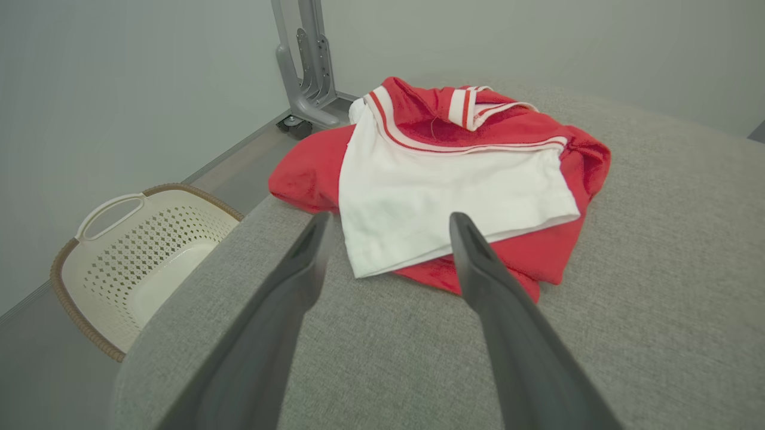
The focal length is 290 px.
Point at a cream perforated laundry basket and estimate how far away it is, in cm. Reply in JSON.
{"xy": [137, 257], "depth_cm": 51.9}
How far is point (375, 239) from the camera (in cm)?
17.3
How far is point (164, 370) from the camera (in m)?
0.16
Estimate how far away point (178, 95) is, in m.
0.56
